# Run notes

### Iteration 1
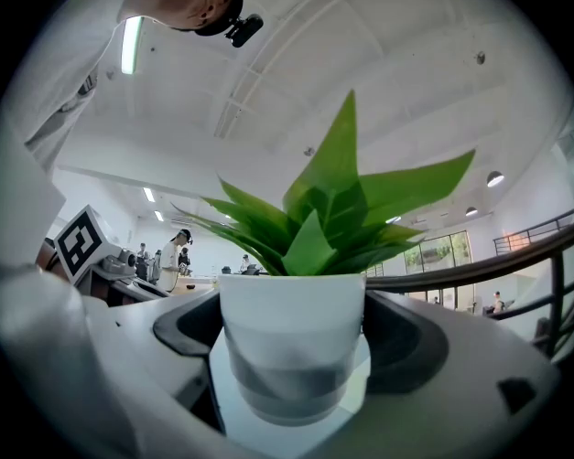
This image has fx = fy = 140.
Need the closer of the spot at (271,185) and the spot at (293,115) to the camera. the spot at (293,115)
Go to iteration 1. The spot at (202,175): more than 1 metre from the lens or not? yes

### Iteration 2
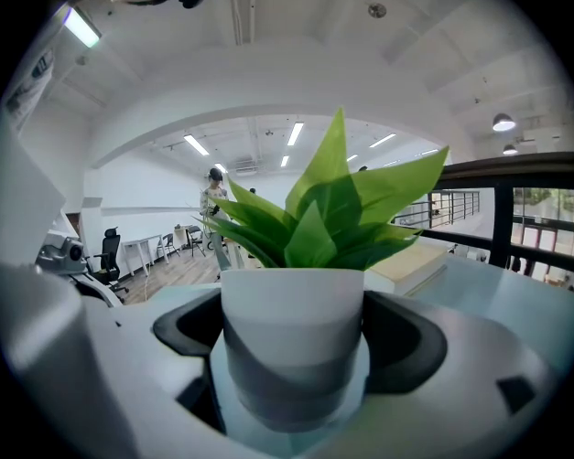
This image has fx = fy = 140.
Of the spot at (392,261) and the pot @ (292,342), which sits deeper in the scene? the spot at (392,261)
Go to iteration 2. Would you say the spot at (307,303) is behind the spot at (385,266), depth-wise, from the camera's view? no
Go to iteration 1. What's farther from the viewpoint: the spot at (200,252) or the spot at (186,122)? the spot at (200,252)
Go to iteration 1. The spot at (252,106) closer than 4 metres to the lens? yes
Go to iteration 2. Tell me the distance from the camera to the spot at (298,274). 0.06 metres
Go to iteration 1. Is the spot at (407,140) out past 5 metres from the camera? no
